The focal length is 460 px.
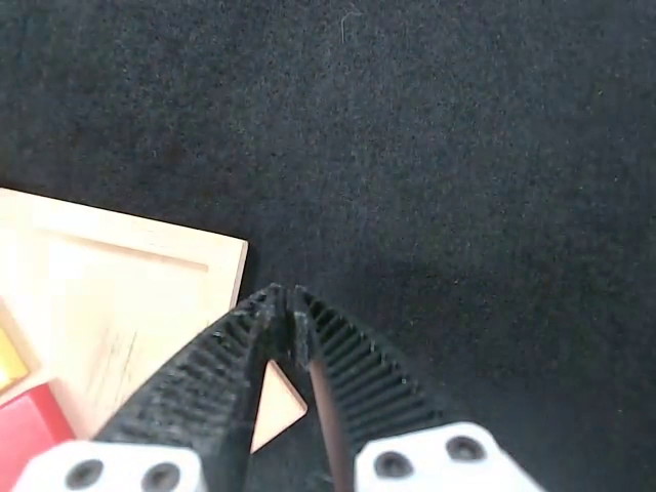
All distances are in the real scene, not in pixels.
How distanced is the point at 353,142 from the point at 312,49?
3.5 cm

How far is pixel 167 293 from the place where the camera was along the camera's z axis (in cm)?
15.3

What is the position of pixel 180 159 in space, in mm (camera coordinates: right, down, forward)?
(-48, -27, 159)

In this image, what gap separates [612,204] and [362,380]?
11.1 centimetres

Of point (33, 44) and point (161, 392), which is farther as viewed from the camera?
point (33, 44)

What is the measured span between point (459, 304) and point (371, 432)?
7.8 centimetres

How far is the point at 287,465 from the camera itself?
15.0 cm

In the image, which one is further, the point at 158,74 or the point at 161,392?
the point at 158,74

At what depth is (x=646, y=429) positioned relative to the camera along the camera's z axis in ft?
0.48

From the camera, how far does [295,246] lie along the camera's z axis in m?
0.15

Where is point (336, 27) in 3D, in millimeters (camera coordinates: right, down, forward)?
(5, -72, 160)

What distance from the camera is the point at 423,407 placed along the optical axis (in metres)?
0.09

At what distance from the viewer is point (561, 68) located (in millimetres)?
156

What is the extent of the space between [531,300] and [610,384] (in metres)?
0.04

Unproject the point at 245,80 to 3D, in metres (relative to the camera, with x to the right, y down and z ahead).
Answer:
(-0.026, -0.054, 0.160)

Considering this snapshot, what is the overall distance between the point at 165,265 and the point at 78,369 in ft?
0.14

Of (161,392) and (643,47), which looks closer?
(161,392)

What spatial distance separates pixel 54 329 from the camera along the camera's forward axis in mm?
154

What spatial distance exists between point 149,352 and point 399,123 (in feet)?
0.37

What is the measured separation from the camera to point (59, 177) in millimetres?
160

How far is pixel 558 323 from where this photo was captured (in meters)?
0.15
